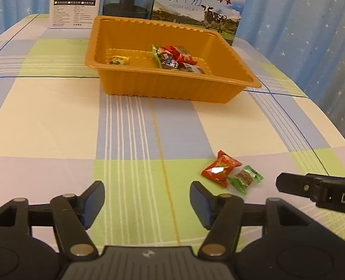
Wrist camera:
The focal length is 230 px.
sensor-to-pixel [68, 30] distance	48.3 cm
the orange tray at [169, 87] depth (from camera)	32.8 cm
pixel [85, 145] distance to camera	24.9 cm
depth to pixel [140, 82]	31.1 cm
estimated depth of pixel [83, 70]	36.0 cm
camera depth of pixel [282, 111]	43.2 cm
